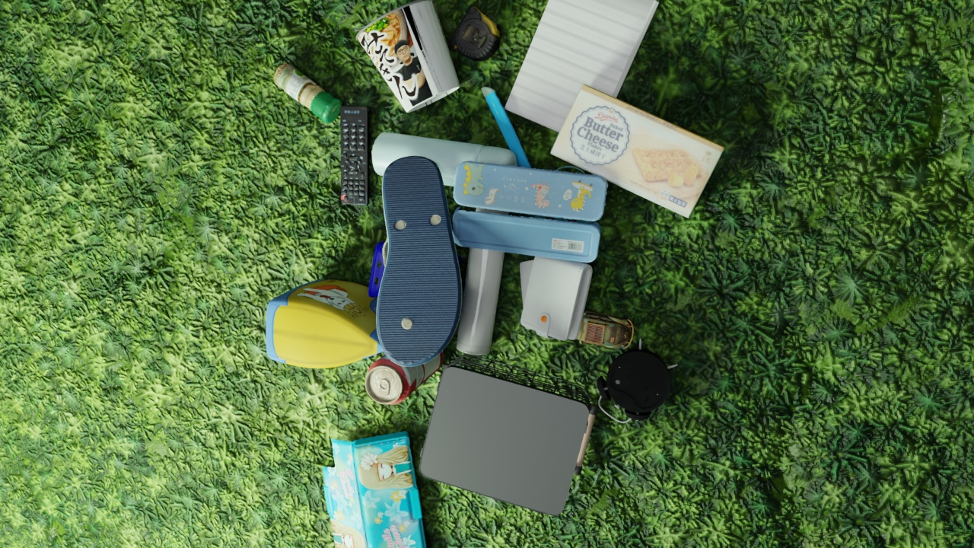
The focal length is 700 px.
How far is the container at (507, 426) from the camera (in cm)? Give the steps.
Opposite edges: (432, 411), (585, 454)
Physical size across the view ≈ 22.8 cm
Size in pixels = √((585 − 432)² + (454 − 411)²) = 159 px
Distance = focal length × physical size ÷ size in pixels = 700 × 22.8 ÷ 159 = 100.4 cm
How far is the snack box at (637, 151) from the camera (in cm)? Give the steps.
Opposite edges: (566, 117), (707, 182)
Physical size across the view ≈ 21.1 cm
Size in pixels = √((707 − 566)² + (182 − 117)²) = 155 px
Distance = focal length × physical size ÷ size in pixels = 700 × 21.1 ÷ 155 = 95.3 cm
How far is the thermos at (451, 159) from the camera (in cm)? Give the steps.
Opposite edges: (372, 146), (515, 165)
Physical size across the view ≈ 21.2 cm
Size in pixels = √((515 − 372)² + (165 − 146)²) = 144 px
Distance = focal length × physical size ÷ size in pixels = 700 × 21.2 ÷ 144 = 103.1 cm
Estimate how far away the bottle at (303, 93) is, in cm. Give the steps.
Opposite edges: (275, 69), (338, 115)
Physical size across the view ≈ 12.0 cm
Size in pixels = √((338 − 275)² + (115 − 69)²) = 78 px
Distance = focal length × physical size ÷ size in pixels = 700 × 12.0 ÷ 78 = 107.7 cm
